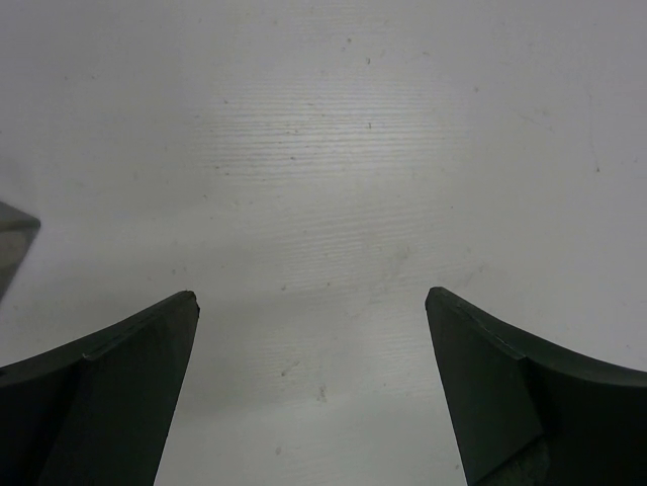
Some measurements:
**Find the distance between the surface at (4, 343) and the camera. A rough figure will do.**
0.25 meters.

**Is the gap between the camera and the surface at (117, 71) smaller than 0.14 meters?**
No.

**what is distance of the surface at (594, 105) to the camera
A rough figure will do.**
0.31 meters.

